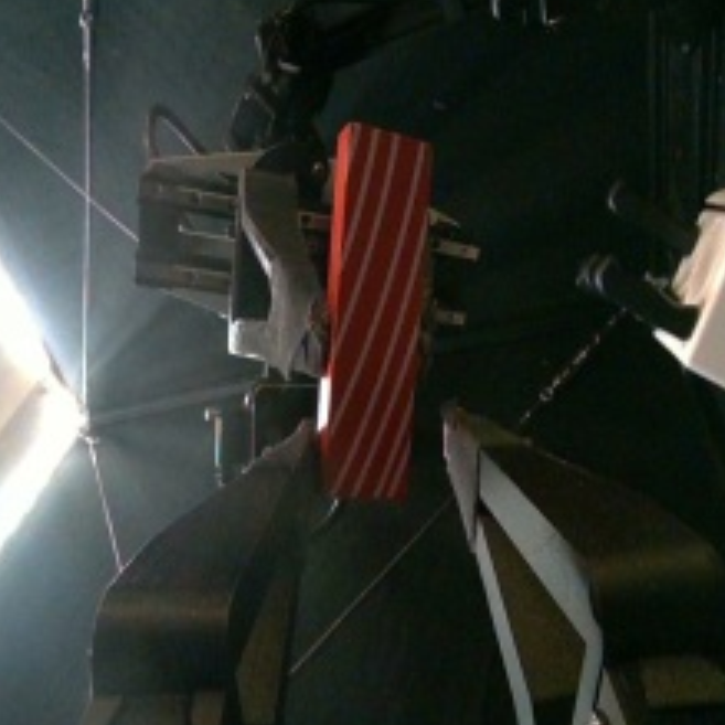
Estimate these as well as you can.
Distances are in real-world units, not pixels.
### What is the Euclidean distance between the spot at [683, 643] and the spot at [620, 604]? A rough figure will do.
Just about 1 centimeter.

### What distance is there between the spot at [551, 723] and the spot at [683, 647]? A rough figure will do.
My estimate is 4 centimeters.

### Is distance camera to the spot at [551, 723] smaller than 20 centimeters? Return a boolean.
True

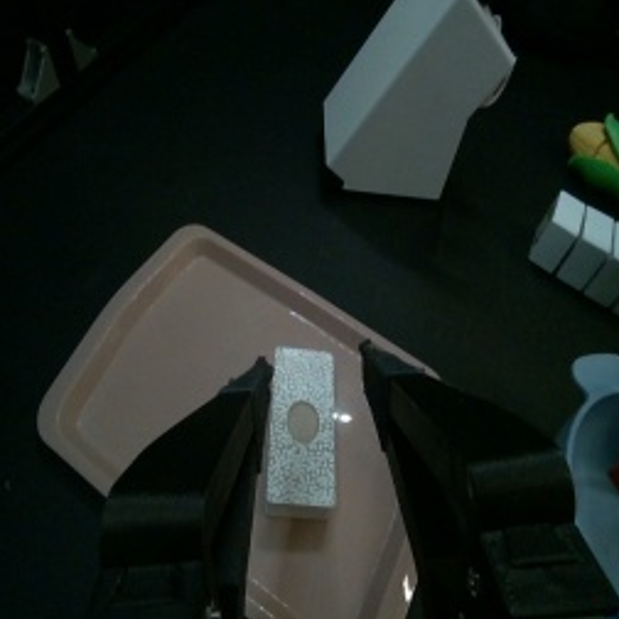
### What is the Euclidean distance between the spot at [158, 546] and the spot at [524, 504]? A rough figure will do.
Just about 7 centimeters.

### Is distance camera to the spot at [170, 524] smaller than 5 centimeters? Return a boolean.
False

